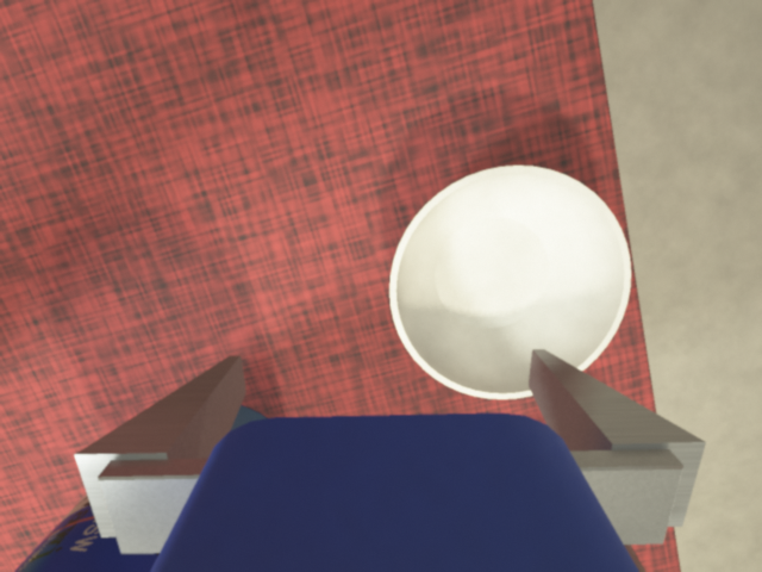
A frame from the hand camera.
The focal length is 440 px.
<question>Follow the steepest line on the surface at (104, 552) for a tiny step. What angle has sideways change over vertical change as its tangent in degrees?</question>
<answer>0 degrees</answer>
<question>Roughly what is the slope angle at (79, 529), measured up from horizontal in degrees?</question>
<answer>90 degrees</answer>
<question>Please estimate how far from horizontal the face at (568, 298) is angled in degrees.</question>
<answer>43 degrees</answer>
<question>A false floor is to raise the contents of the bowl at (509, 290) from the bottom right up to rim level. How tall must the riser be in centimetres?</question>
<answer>4.3 cm</answer>
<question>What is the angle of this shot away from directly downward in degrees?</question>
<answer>14 degrees</answer>
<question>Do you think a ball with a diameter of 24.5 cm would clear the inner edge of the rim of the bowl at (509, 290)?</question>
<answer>no</answer>
